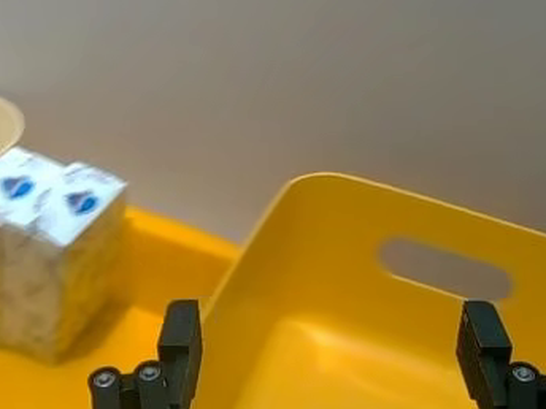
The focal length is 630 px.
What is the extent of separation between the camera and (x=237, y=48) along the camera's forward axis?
0.372 m

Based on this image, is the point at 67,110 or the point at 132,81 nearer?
the point at 132,81

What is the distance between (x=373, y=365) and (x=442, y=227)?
0.346ft

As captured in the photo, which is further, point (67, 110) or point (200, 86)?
point (67, 110)

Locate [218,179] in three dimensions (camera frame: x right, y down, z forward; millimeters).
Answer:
(-37, -17, 430)

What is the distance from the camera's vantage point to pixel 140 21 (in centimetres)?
38.1

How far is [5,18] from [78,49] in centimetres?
5.4

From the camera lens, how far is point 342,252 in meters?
0.380

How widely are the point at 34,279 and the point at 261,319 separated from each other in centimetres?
12.8

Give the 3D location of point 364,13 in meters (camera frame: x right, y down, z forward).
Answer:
(0.050, -0.104, 0.337)

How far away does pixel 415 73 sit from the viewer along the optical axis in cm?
34.7

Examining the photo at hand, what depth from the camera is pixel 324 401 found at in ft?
1.227

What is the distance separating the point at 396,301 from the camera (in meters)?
0.387

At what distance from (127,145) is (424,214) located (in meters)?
0.211

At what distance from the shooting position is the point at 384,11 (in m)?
0.333

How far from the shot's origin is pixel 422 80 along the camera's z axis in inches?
13.67

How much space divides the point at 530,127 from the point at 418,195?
0.073 meters

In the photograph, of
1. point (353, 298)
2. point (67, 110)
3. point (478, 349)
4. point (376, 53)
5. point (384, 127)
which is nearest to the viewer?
point (478, 349)

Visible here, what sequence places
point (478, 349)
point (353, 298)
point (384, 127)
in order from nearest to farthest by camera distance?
1. point (478, 349)
2. point (384, 127)
3. point (353, 298)

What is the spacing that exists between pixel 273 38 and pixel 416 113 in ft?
0.307

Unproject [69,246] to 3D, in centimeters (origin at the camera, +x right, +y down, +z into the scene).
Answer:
(-9.9, 2.0, 30.6)

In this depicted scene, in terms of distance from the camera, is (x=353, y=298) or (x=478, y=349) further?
(x=353, y=298)

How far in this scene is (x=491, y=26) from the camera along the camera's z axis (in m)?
0.320
